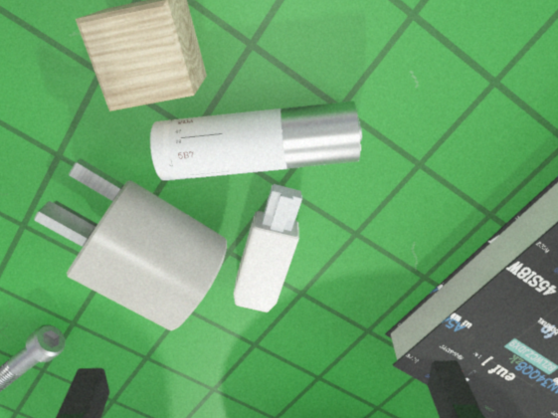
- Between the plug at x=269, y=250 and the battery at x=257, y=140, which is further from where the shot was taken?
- The plug.
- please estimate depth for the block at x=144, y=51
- 13.8 cm.
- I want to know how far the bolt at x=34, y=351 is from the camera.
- 21.4 cm.
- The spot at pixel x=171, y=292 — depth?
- 16.8 cm.
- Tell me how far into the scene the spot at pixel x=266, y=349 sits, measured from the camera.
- 23.1 cm.
